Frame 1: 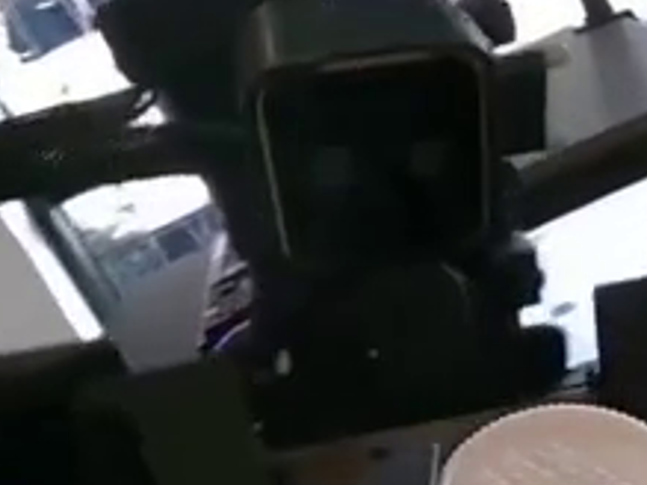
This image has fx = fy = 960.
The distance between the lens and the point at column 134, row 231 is 3.56 m.
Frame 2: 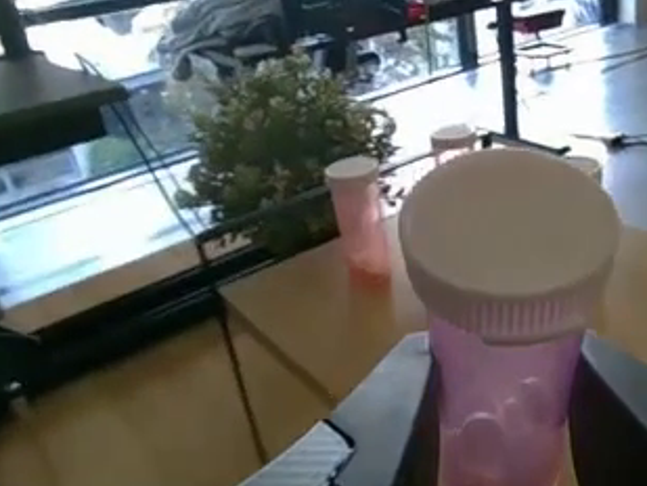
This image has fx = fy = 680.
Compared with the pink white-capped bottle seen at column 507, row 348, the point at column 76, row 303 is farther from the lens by 0.64 m.
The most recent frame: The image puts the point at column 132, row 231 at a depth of 3.14 m.
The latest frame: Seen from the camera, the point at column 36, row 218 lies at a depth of 3.45 m.
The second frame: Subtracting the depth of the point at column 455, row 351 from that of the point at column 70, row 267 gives 2.82 m.
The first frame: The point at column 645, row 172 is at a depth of 0.81 m.
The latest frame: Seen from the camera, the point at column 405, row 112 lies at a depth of 3.74 m.
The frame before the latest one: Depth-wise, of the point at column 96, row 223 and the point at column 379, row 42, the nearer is the point at column 379, row 42.
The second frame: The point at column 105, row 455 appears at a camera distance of 0.50 m.
